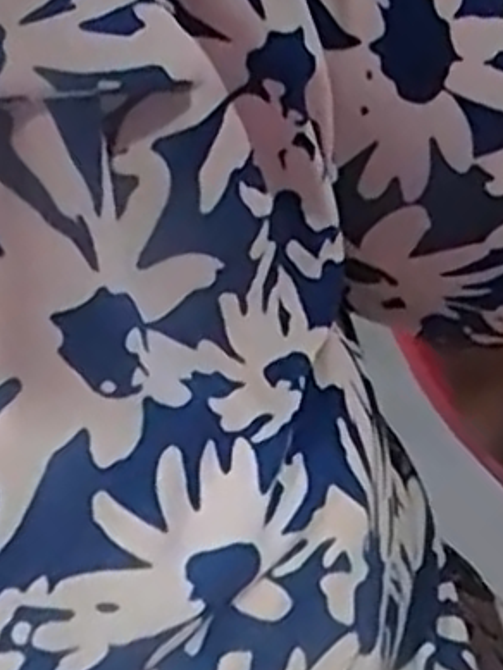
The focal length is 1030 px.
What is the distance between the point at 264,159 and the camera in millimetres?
198

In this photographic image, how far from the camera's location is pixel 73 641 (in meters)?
0.159

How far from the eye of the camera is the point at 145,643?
0.545ft

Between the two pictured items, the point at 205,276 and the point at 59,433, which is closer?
the point at 59,433

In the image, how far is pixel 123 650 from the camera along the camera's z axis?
0.163 metres

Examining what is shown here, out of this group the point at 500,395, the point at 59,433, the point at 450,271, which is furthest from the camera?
the point at 500,395

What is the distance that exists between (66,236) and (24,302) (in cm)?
1.1

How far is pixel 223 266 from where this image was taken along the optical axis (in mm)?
192

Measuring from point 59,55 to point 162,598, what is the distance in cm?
8.4

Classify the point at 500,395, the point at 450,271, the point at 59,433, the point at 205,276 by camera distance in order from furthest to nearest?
the point at 500,395 > the point at 450,271 > the point at 205,276 > the point at 59,433

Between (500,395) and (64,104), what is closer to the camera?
(64,104)

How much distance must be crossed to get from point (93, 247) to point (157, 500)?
4.1 centimetres

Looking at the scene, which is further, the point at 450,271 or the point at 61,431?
the point at 450,271

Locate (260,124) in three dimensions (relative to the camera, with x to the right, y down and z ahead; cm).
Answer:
(0.2, -4.0, 19.3)

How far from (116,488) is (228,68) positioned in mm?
78

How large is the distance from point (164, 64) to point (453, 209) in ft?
0.292

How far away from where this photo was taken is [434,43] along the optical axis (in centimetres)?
21.4

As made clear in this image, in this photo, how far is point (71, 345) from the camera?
0.156m

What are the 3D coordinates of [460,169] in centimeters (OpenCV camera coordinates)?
(4.7, -3.7, 22.8)

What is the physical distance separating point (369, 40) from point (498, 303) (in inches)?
3.12

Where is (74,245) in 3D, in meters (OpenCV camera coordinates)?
(-0.026, -0.014, 0.157)

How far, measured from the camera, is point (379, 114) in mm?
215

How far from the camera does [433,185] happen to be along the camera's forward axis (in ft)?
0.750
